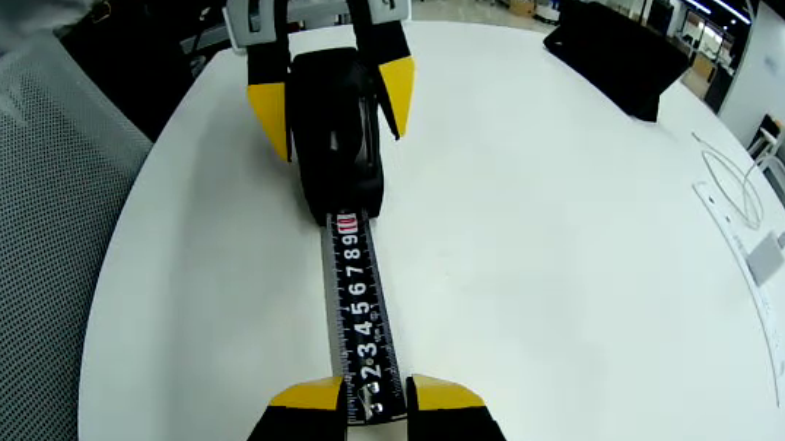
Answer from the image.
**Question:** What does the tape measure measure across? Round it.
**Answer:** 1 inch

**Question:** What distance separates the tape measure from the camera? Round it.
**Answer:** 5 inches

